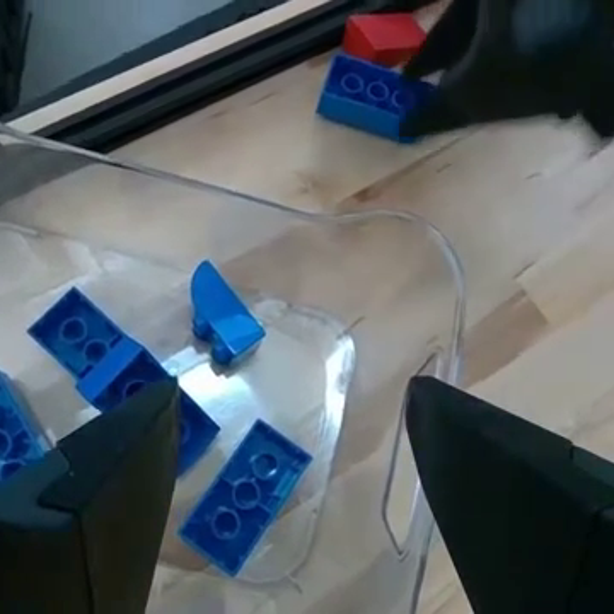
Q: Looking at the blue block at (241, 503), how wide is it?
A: A gripper closing on the blue block at (241, 503) needs an opening of about 0.032 m.
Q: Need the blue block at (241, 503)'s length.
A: Along its longest axis, the blue block at (241, 503) measures 0.064 m.
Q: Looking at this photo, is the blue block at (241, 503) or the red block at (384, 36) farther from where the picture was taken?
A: Between the blue block at (241, 503) and the red block at (384, 36), the more distant from the lens is the red block.
